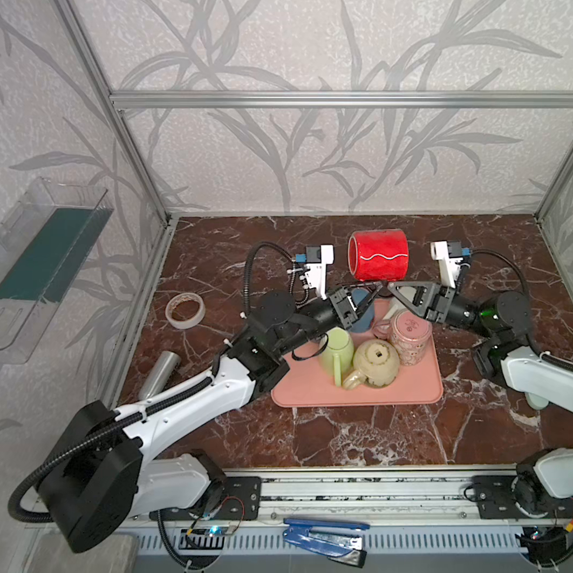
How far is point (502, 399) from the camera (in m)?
0.881
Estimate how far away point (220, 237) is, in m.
1.193
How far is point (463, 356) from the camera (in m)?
0.944
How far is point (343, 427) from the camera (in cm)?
84.1
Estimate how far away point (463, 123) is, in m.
1.053
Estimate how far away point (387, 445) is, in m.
0.819
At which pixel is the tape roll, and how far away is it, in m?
(193, 321), 0.987 m
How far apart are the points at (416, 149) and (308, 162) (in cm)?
30.9
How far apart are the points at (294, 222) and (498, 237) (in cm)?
61.9
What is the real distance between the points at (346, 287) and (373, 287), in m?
0.055
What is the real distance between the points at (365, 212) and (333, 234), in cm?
13.9
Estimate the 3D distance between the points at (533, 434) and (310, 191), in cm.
84.7
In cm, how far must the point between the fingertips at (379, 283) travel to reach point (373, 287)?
1.5
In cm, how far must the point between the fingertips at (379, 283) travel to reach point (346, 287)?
6.9
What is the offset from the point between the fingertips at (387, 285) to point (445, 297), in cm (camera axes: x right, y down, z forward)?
8.9, 1.5, -4.8
